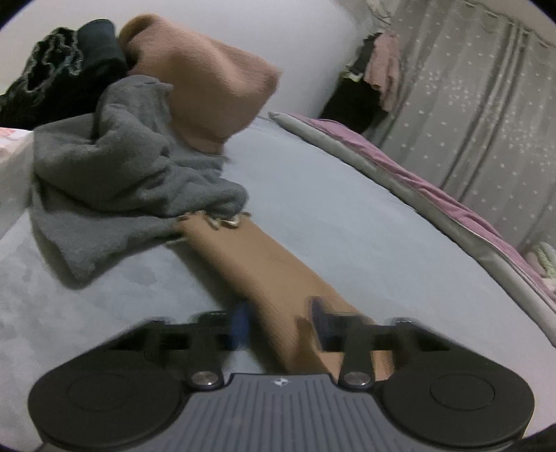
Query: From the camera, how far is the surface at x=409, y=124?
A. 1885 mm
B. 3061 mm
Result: A
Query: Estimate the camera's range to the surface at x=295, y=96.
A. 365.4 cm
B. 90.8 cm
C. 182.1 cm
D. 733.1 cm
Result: C
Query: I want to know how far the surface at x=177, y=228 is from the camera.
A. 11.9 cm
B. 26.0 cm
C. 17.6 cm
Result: C
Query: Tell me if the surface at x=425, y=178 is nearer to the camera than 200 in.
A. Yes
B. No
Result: A
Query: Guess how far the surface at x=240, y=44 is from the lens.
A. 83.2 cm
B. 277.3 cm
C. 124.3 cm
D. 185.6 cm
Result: C
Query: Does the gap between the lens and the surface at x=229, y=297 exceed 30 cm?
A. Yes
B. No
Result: B
